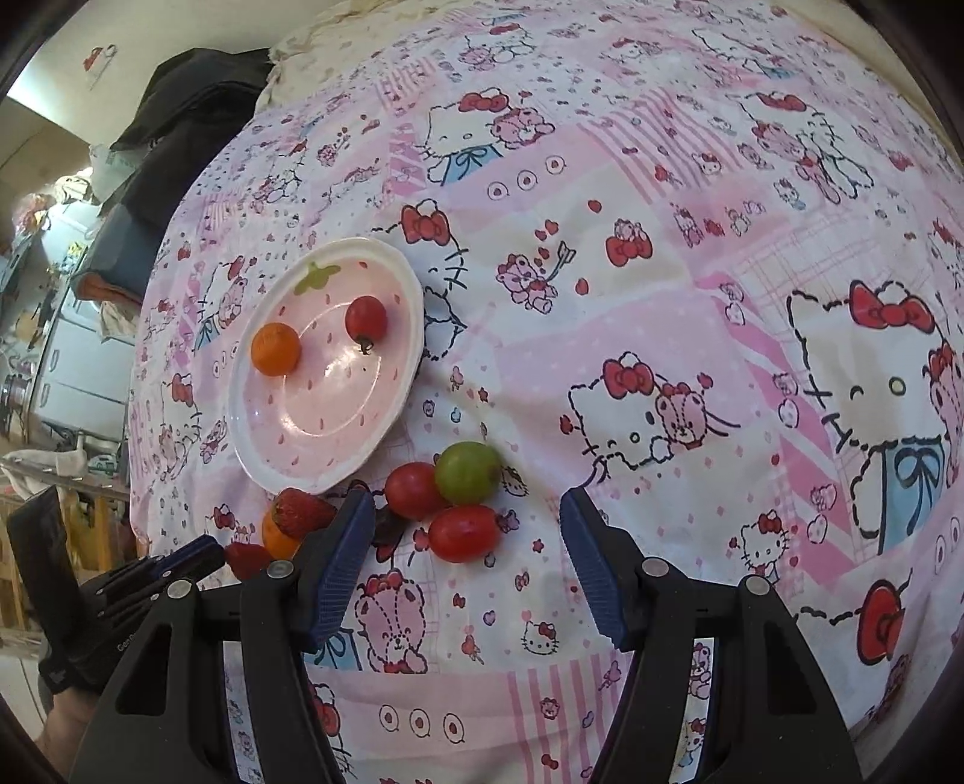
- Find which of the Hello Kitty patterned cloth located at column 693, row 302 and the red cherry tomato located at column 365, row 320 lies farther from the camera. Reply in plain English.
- Checking the Hello Kitty patterned cloth located at column 693, row 302 against the red cherry tomato located at column 365, row 320, the farther from the camera turns out to be the red cherry tomato.
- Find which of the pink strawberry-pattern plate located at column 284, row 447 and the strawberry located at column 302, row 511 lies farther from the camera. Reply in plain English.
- Checking the pink strawberry-pattern plate located at column 284, row 447 against the strawberry located at column 302, row 511, the farther from the camera turns out to be the pink strawberry-pattern plate.
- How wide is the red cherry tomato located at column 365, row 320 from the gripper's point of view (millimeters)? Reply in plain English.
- The breadth of the red cherry tomato located at column 365, row 320 is about 30 millimeters.
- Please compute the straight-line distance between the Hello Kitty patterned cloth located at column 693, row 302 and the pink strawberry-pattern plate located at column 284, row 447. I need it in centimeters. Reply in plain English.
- Measured point to point, the Hello Kitty patterned cloth located at column 693, row 302 and the pink strawberry-pattern plate located at column 284, row 447 are 28.9 centimeters apart.
